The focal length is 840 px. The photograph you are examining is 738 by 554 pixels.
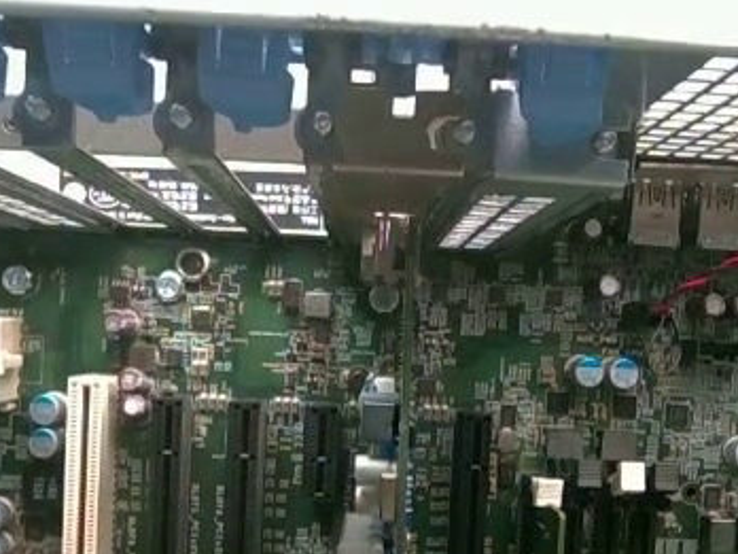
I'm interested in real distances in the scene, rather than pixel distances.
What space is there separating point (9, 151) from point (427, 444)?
0.132 m

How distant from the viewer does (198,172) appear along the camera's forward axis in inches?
5.43

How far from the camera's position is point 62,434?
0.223 metres

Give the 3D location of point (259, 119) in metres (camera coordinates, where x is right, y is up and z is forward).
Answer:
(-0.015, 0.021, 0.117)

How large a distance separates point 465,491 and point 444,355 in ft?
0.123

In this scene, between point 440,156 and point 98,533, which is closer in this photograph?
point 440,156

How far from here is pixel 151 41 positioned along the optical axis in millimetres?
115

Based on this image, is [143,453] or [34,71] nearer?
[34,71]

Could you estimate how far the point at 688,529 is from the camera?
0.226m

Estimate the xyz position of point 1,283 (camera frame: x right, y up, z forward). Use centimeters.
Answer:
(-10.0, -0.2, 22.9)

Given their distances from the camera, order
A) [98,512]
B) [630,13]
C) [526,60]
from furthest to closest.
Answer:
[98,512], [526,60], [630,13]

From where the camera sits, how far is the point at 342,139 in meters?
0.121

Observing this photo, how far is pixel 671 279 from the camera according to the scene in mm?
227

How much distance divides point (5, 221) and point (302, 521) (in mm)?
110

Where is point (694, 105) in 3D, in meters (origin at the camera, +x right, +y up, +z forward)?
(0.058, 0.031, 0.152)

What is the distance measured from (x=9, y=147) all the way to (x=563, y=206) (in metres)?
0.091

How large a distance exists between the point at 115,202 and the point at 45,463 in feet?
0.266

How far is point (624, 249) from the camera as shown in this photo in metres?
0.227

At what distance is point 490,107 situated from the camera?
0.403 feet

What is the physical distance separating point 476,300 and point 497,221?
66 mm

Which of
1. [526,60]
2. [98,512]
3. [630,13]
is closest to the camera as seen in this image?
[630,13]

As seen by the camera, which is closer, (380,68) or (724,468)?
(380,68)

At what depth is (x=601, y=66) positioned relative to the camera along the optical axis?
109 mm
